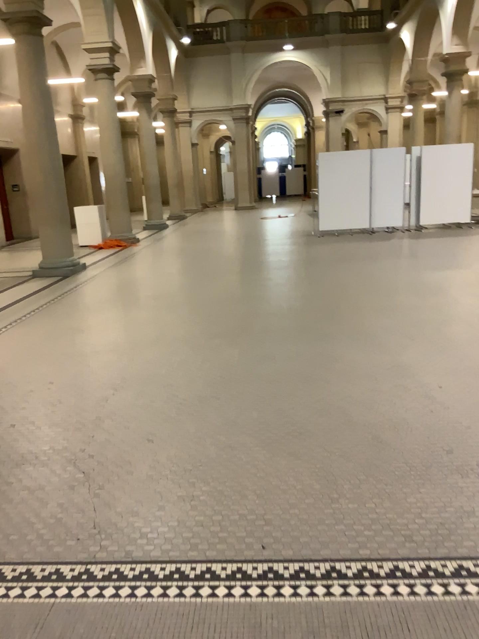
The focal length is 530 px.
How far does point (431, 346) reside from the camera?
4547mm

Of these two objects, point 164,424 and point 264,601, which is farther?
point 164,424

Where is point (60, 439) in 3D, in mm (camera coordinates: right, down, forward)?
(-1115, 791, 3324)

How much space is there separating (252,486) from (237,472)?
167 mm

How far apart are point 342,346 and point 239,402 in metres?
1.36

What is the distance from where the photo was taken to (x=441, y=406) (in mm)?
3463

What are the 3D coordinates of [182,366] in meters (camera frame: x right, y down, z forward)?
(-0.47, 0.46, 4.48)

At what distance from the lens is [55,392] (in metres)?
4.11

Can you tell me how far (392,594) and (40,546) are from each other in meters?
1.48

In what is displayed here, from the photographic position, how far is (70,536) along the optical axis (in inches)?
94.0

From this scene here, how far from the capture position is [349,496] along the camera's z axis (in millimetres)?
2559

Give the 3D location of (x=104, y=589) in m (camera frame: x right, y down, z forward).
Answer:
(-0.52, 1.07, 2.07)

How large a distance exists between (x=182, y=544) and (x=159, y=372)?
2209 millimetres

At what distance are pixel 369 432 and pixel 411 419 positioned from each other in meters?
0.33

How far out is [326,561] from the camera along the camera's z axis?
2.12m

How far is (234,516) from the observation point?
8.07 ft

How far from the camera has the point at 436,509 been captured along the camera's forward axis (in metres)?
2.43

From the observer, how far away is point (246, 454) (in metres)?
3.01

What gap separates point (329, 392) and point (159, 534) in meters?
1.80
